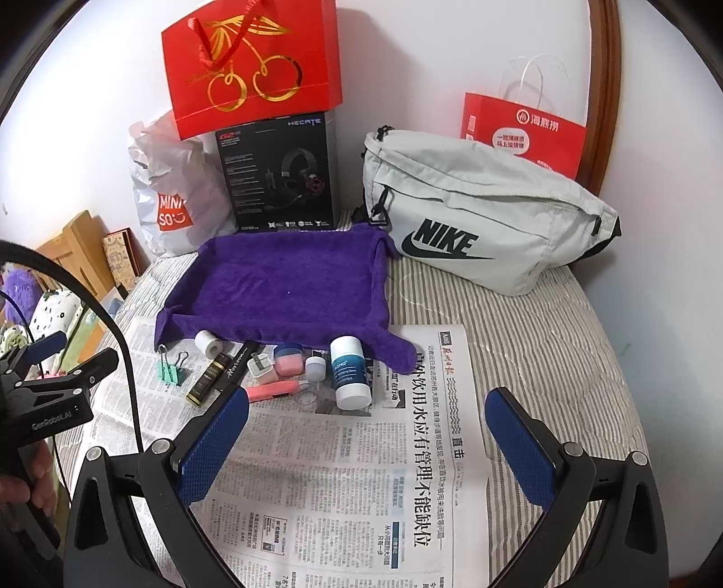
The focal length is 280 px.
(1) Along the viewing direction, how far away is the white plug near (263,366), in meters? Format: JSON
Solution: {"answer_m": 0.287}
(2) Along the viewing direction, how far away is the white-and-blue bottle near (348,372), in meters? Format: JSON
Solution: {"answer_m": 0.274}
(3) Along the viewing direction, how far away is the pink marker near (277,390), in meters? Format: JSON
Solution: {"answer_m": 0.283}
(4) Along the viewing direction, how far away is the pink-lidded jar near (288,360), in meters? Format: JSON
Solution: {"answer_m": 0.303}
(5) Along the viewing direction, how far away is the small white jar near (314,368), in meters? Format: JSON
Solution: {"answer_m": 0.297}
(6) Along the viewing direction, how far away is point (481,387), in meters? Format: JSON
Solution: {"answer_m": 0.289}
